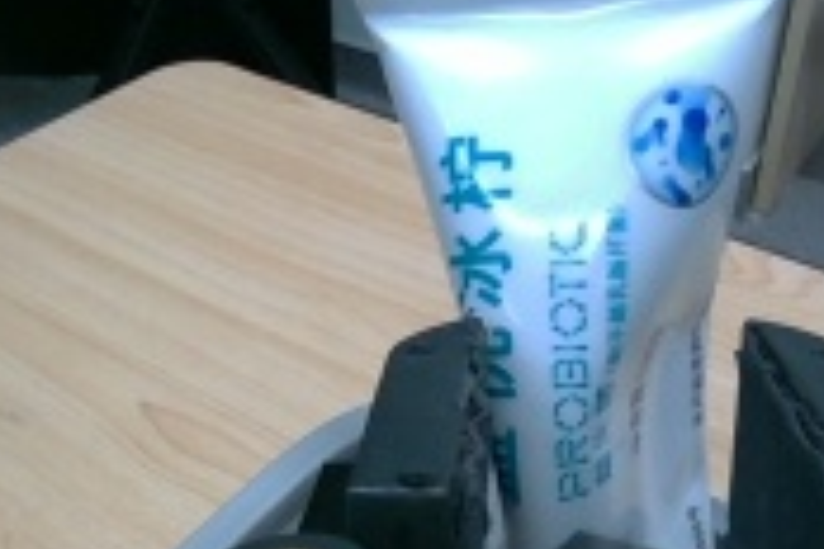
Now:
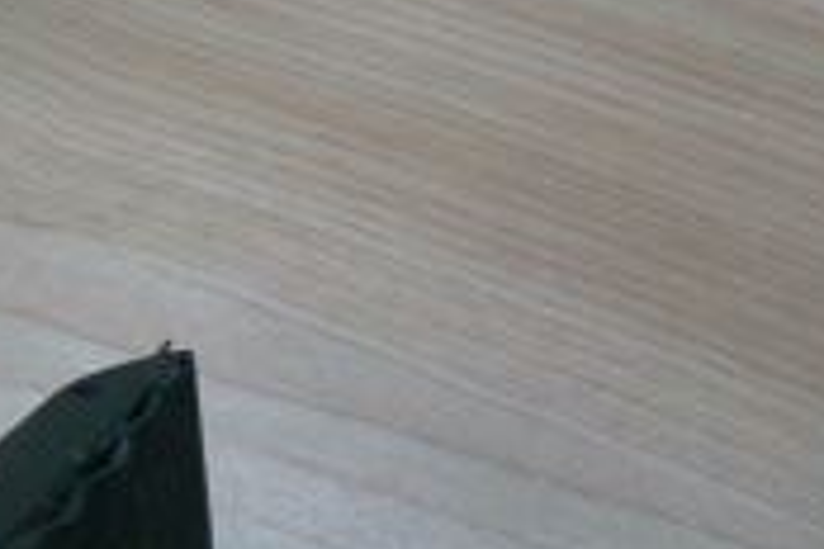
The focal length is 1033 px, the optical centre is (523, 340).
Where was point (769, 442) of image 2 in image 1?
out of view
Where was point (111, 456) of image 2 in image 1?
on the gripper
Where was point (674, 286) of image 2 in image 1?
out of view
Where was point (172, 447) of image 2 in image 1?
on the gripper
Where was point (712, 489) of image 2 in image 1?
out of view
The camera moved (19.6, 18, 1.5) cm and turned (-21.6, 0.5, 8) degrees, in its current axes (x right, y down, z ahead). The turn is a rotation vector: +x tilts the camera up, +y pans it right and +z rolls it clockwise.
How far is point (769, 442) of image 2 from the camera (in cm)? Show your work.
Same point in image 1: out of view, so can't triangulate
Estimated depth ≈ 12.2 cm
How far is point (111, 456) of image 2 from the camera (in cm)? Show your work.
Same point in image 1: it moves with the camera, so can't triangulate
Estimated depth ≈ 7.6 cm
